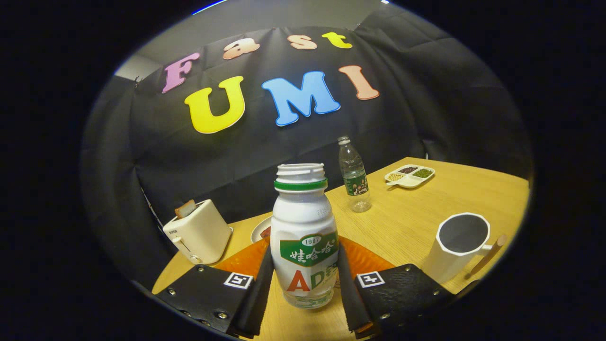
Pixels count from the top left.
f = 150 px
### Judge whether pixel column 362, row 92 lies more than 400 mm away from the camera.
Yes

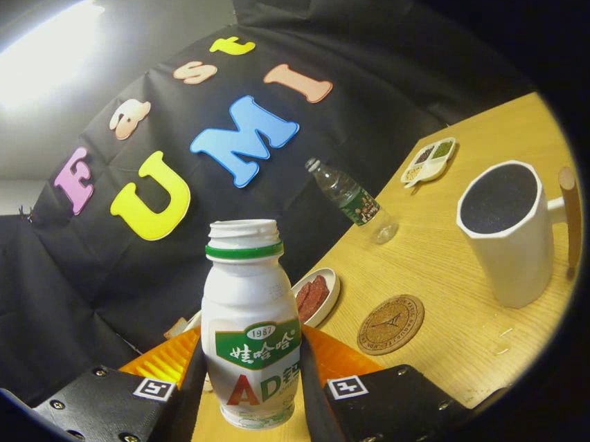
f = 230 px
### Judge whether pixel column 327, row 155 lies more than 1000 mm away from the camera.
No

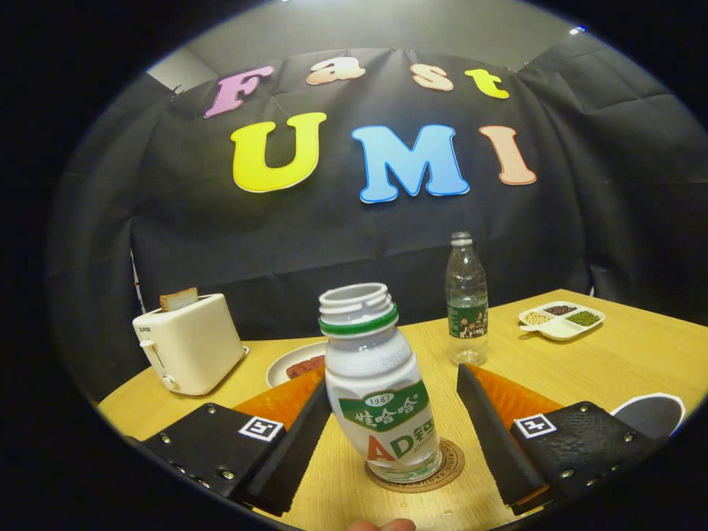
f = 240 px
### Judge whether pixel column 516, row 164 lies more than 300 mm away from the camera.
Yes

